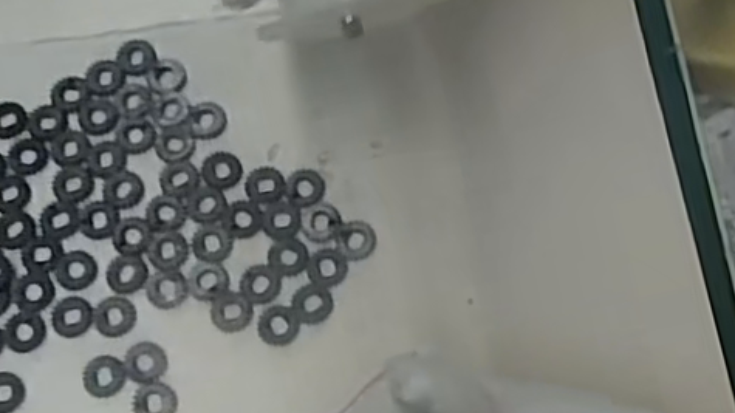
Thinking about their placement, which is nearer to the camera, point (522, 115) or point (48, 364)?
point (48, 364)

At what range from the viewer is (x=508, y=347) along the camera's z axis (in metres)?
0.227

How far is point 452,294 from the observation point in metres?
0.233

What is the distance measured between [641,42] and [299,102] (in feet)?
0.324

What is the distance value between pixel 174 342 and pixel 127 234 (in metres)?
0.032

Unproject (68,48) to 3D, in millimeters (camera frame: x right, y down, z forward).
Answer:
(-83, -43, 260)

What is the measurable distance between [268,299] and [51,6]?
0.106 metres

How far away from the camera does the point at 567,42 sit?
0.855 ft

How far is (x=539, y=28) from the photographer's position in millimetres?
260

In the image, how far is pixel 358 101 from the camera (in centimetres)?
25.1

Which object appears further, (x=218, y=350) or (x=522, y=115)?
(x=522, y=115)

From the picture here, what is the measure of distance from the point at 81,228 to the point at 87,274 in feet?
0.042

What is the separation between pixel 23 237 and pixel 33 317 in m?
0.022

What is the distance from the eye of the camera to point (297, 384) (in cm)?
22.7

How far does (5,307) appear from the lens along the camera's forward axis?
0.768ft

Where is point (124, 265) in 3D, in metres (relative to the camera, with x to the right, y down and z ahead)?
(-0.063, 0.015, 0.238)

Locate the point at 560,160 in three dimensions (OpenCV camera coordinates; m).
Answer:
(0.053, -0.012, 0.251)

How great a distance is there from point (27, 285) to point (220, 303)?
5.0cm

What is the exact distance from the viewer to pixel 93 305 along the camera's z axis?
23.4cm

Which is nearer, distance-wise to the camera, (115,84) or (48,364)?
(48,364)

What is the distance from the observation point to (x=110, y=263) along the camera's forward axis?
0.238 m
